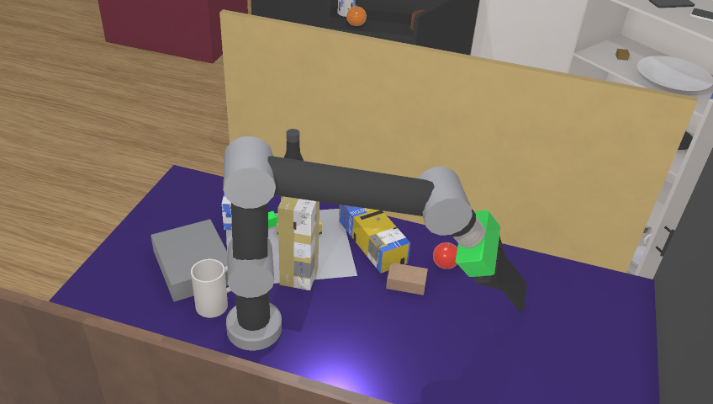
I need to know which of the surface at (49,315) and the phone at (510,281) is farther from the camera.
phone at (510,281)
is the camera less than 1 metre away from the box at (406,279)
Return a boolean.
false
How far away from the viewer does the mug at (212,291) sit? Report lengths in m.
1.34
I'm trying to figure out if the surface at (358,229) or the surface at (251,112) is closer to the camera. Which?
surface at (358,229)
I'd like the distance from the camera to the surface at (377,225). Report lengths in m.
1.54
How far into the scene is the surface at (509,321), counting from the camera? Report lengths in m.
1.42
